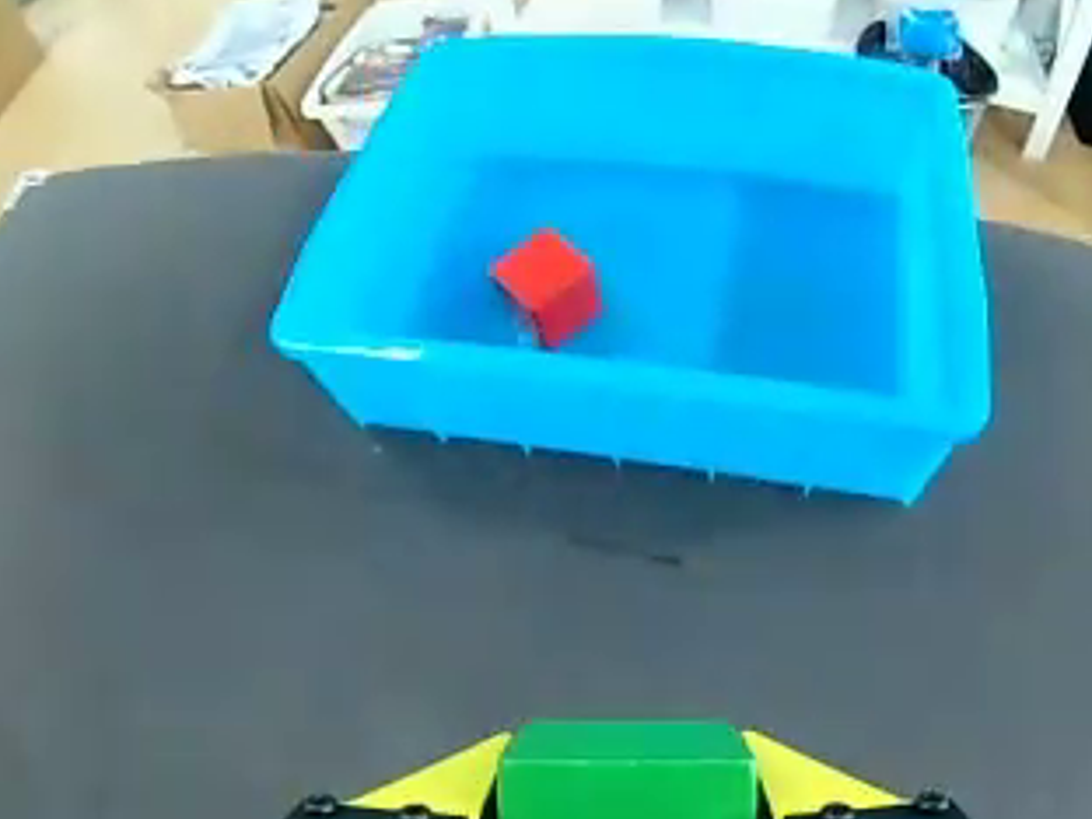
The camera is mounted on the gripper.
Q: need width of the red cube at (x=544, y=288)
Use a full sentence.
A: A gripper closing on the red cube at (x=544, y=288) needs an opening of about 3.2 cm.
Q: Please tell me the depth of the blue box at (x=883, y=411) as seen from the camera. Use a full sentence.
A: From the viewpoint of this photo, the blue box at (x=883, y=411) is 19.2 cm away.
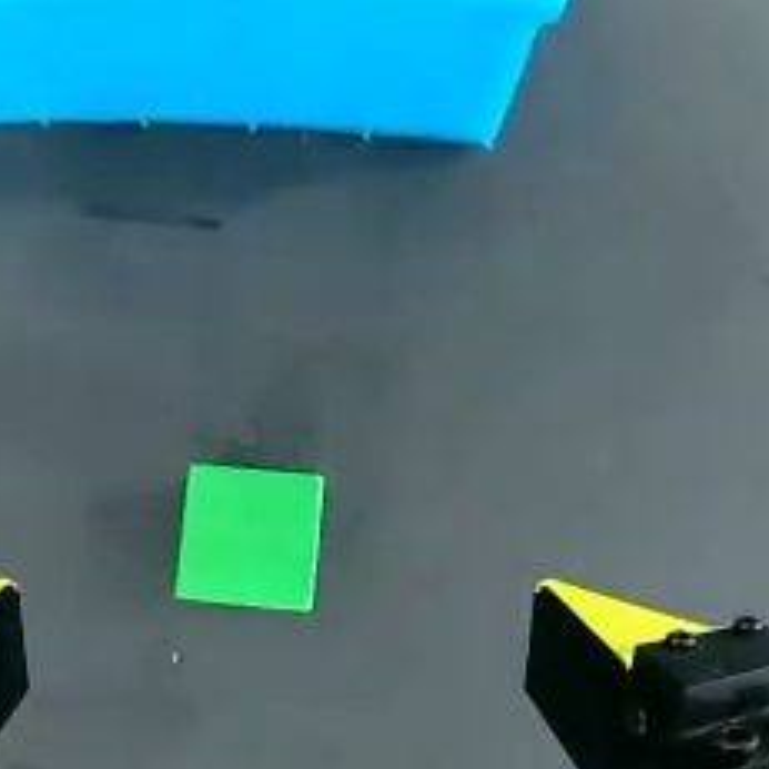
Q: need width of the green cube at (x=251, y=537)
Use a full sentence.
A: A gripper closing on the green cube at (x=251, y=537) needs an opening of about 2.9 cm.
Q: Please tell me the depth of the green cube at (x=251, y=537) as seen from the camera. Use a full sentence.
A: From the viewpoint of this photo, the green cube at (x=251, y=537) is 14.0 cm away.
